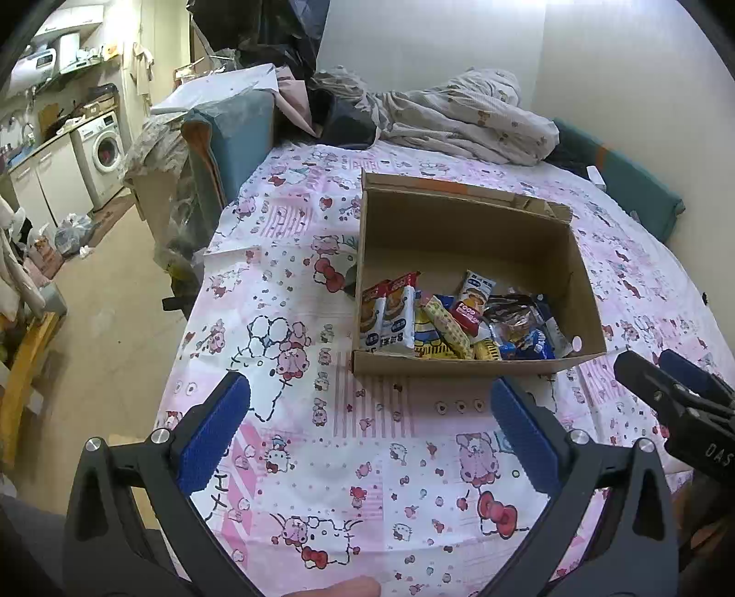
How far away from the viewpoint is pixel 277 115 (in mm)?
771

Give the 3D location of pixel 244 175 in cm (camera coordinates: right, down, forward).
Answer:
(-27.4, -26.4, 54.1)

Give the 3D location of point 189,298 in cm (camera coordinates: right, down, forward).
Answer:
(-45.4, 0.9, 61.3)

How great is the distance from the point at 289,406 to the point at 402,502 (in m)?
0.146

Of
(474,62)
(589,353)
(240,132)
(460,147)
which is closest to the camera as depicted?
(589,353)

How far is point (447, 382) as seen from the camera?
1.004ft

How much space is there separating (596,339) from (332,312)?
1.093ft

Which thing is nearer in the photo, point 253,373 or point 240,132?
point 253,373

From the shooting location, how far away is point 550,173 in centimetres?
92.8

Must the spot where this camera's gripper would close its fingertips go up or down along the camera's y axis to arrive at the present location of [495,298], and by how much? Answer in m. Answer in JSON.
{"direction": "up", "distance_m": 0.030}

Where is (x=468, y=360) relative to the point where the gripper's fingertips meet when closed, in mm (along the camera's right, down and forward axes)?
(83, 20, 90)

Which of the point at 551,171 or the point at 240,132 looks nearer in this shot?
the point at 240,132

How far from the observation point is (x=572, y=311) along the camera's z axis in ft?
0.981

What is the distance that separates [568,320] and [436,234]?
21.4 centimetres

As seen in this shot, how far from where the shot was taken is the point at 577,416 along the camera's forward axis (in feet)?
0.871

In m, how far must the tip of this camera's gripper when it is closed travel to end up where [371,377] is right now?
0.184

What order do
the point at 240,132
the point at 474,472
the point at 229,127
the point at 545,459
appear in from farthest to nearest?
the point at 240,132 → the point at 229,127 → the point at 474,472 → the point at 545,459

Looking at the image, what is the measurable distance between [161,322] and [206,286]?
2.360 ft

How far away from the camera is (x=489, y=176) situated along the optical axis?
2.493 feet

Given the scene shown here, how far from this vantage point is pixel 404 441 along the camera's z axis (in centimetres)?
25.4

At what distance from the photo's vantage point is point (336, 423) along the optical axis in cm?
26.0

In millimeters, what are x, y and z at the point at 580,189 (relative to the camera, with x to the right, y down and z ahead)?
(844, -420, 842)

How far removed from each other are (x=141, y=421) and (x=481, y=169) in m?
1.377

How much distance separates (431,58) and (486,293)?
5.206ft

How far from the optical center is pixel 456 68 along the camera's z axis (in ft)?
3.883

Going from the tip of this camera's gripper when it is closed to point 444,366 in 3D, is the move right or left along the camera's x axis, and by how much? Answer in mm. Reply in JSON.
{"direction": "right", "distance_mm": 68}

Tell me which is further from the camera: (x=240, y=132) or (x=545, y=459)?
(x=240, y=132)
